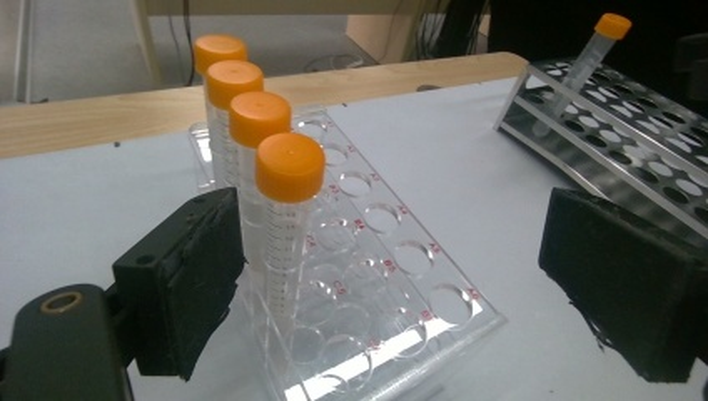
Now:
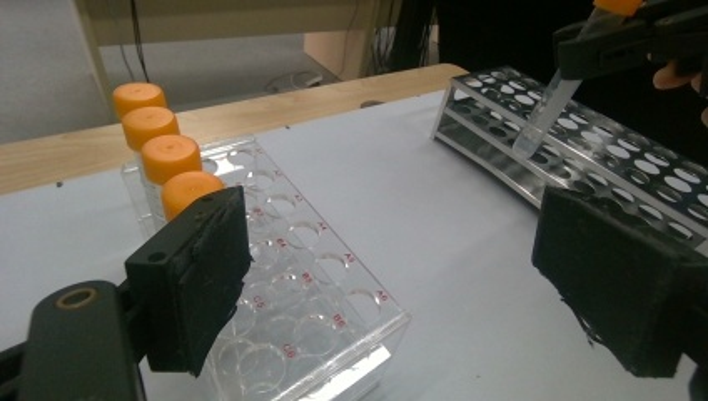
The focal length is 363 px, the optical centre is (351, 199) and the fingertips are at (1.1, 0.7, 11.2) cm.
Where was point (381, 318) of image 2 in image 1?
[475, 319]
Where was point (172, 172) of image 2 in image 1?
[264, 133]
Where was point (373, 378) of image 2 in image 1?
[436, 380]
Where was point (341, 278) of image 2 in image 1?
[425, 269]
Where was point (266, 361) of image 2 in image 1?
[349, 355]
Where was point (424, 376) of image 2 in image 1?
[494, 384]
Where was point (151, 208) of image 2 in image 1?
[216, 174]
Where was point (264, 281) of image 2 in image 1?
[340, 265]
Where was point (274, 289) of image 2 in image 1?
[353, 275]
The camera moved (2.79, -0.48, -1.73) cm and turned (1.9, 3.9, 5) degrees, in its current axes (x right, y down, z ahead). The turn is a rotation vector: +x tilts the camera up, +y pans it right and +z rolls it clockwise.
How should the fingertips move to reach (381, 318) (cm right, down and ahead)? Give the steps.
In image 1: (475, 319)
Lens distortion: small
With the camera's turn undone = (475, 319) rotated by (-1.9, -3.9, -5) degrees = (460, 320)
Shift in x = 460 − 381 = 79 px
Pixels from centre = 460 − 351 = 109 px
Depth = (focal length × move right − pixels from centre × move ahead) / shift = (363 × 2.79 − 109 × (-1.73)) / 79 = (1012.77 − (-188.57)) / 79 = 1201.34 / 79 = 15.2 cm
Right of the camera = (x − centre x) × depth / focal length = (381 − 351) × 15.2 / 363 = 1.3 cm
Down from the camera = (y − centre y) × depth / focal length = (318 − 199) × 15.2 / 363 = 5.0 cm
From the fingertips = (right, down, depth) − fingertips = (1.3, 5.0, 15.2) − (1.1, 0.7, 11.2) = (0.2, 4.3, 4.0) cm
If I closed now, would that point be between the fingertips? no
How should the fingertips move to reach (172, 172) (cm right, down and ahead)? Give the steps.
In image 1: (264, 133)
Lens distortion: small
With the camera's turn undone = (264, 133) rotated by (-1.9, -3.9, -5) degrees = (233, 153)
Shift in x = 233 − 172 = 61 px
Pixels from centre = 233 − 351 = -118 px
Depth = (focal length × move right − pixels from centre × move ahead) / shift = (363 × 2.79 − (-118) × (-1.73)) / 61 = (1012.77 − 204.14) / 61 = 808.63 / 61 = 13.3 cm
Right of the camera = (x − centre x) × depth / focal length = (172 − 351) × 13.3 / 363 = -6.6 cm
Down from the camera = (y − centre y) × depth / focal length = (172 − 199) × 13.3 / 363 = -1.0 cm
From the fingertips = (right, down, depth) − fingertips = (-6.6, -1.0, 13.3) − (1.1, 0.7, 11.2) = (-7.7, -1.7, 2.1) cm
If I closed now, would that point be between the fingertips? no
